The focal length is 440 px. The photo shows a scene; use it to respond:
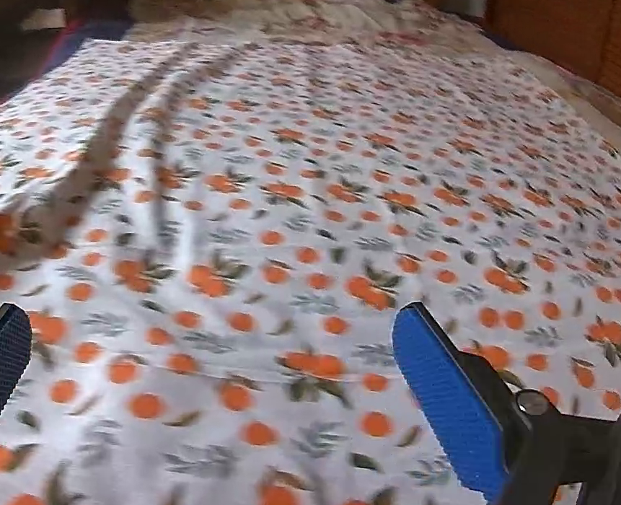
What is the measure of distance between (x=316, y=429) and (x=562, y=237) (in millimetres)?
393

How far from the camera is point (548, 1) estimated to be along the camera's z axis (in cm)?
123.8

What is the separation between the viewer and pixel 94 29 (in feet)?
3.36

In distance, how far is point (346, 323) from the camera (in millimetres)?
353

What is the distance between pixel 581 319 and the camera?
36.2 cm

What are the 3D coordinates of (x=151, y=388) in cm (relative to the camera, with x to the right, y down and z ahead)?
(-9.7, 9.0, 26.4)

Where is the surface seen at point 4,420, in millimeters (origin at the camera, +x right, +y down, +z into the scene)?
(-182, 115, 217)

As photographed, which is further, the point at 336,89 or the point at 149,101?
the point at 336,89

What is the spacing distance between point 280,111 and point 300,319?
44.5cm

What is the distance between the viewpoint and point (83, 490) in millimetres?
194

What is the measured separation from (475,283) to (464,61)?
93.7cm

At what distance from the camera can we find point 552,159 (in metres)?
0.66

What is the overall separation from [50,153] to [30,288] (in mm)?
280

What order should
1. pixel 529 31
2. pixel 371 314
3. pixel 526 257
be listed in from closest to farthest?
pixel 371 314, pixel 526 257, pixel 529 31

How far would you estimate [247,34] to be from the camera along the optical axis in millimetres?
1162

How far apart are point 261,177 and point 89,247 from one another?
0.22 m

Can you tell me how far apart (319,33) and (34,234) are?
111.1cm

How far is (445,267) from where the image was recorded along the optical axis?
422 millimetres

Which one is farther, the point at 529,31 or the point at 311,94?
the point at 529,31

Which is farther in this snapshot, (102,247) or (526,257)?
(526,257)

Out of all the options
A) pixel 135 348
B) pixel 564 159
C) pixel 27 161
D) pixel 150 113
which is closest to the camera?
pixel 135 348

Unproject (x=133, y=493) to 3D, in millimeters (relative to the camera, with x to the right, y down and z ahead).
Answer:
(-85, 134, 201)

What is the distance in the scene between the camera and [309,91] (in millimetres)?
789
